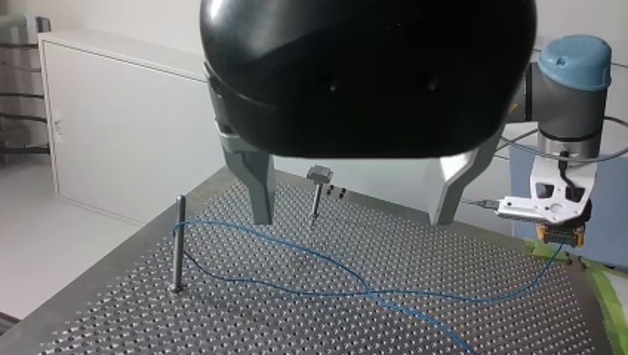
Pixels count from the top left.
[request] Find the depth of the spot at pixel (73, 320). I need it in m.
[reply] Approximately 0.58m
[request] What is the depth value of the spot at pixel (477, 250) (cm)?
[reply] Approximately 92cm
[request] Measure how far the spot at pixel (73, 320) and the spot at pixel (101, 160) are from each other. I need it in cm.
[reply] Approximately 140cm
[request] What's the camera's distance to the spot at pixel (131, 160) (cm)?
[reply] Approximately 178cm
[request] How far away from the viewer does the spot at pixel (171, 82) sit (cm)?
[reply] Approximately 158cm
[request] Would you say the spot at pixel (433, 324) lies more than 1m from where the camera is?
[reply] No
